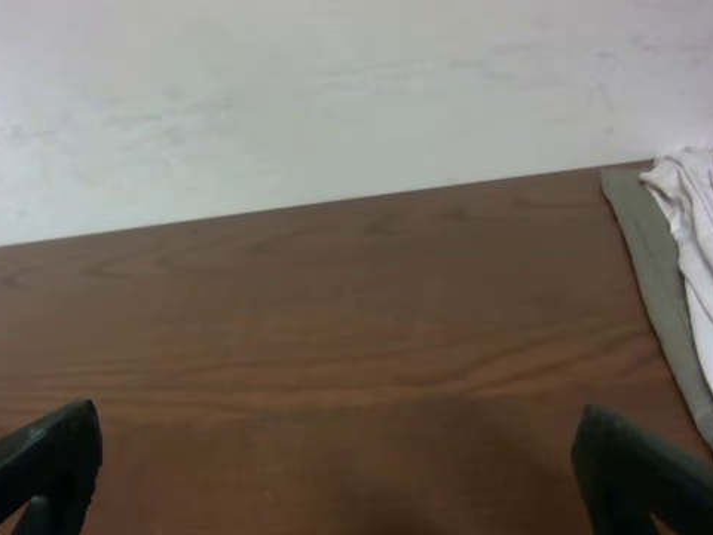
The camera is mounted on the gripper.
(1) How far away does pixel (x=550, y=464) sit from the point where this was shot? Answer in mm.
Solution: 265 mm.
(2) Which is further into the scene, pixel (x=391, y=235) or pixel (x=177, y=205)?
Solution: Pixel (x=177, y=205).
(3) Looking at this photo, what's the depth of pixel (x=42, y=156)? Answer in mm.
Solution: 580 mm.
